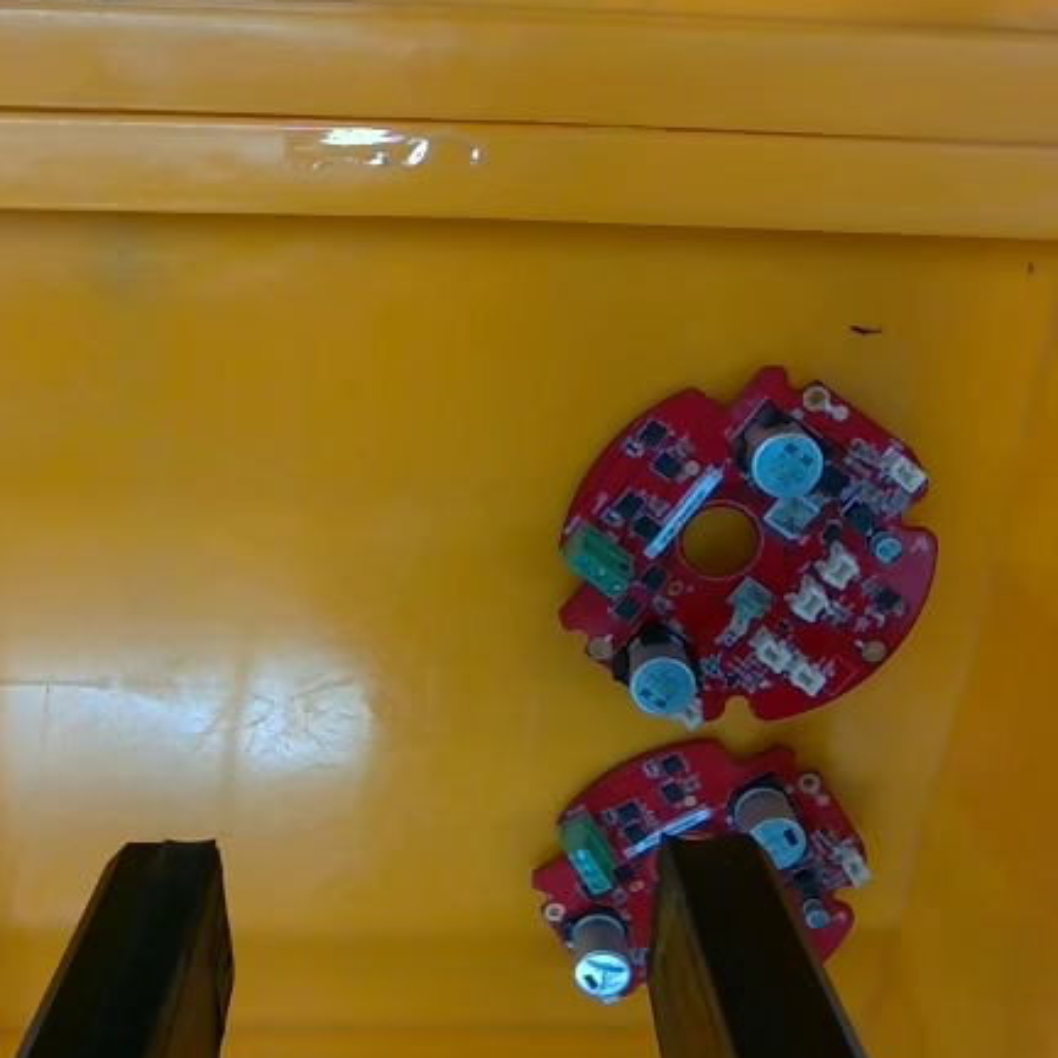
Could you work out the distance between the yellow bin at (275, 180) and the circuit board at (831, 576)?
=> 16.9 cm.
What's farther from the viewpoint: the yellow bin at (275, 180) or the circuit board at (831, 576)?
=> The circuit board.
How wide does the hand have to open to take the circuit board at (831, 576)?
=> 8.9 cm.
